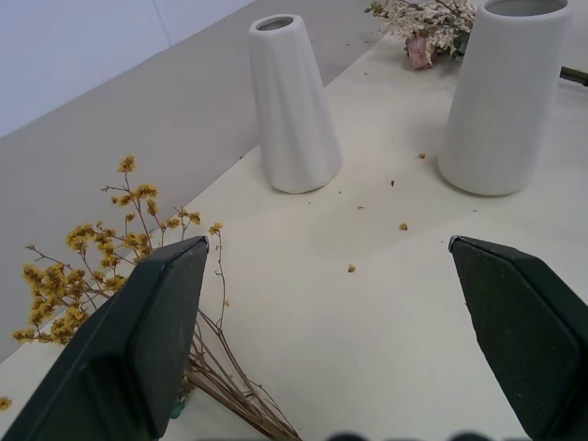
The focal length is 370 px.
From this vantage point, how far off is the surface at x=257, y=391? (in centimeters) 23.3 centimeters.
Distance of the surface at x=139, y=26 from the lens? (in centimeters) 65.6 centimeters, roughly.
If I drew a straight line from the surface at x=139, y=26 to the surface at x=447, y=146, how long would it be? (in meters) Around 0.605 meters, point to point.
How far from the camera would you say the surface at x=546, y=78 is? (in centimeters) The camera is 24.9 centimeters from the surface at x=546, y=78.
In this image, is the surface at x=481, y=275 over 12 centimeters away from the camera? no
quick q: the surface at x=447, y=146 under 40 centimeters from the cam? yes
